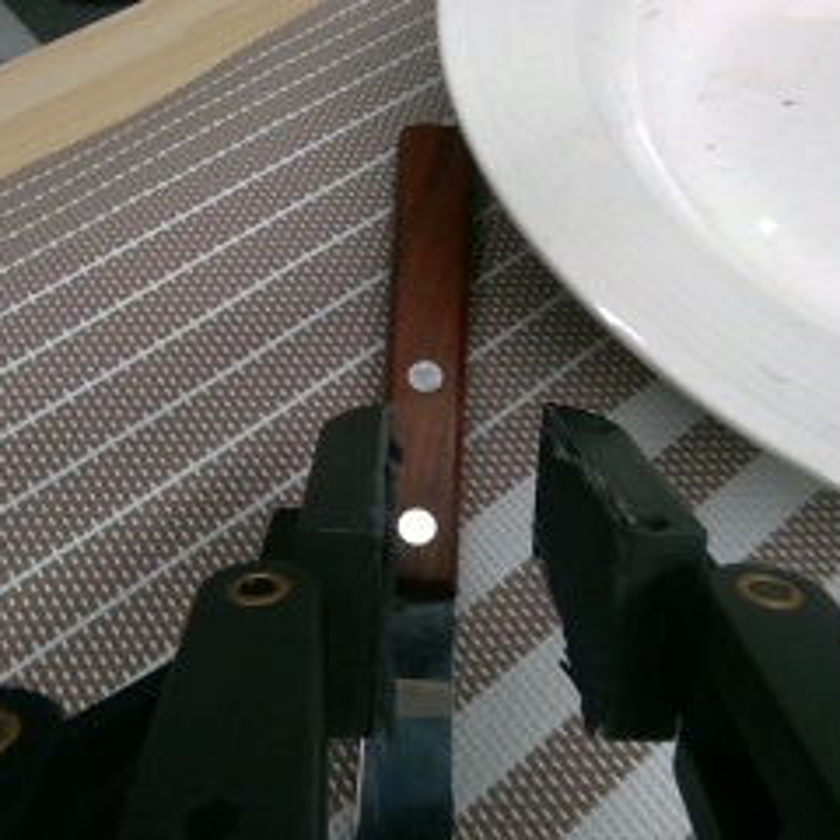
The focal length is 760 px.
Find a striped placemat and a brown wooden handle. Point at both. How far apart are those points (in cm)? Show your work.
Striped placemat: at (26, 393), depth ≈ 13.9 cm
Brown wooden handle: at (432, 215), depth ≈ 13.5 cm
Difference in the image plane ≈ 8.1 cm
Depth difference = 13.9 - 13.5 = 0.4 cm
Distance = sqrt(difference in the image plane^2 + depth difference^2) = sqrt(8.1^2 + 0.4^2) = 8.1 cm
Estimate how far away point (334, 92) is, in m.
0.18
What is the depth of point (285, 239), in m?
0.15
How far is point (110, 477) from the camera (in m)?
0.13
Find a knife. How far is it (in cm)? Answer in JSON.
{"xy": [407, 799], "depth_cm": 8.8}
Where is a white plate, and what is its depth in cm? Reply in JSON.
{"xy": [817, 183], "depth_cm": 15.4}
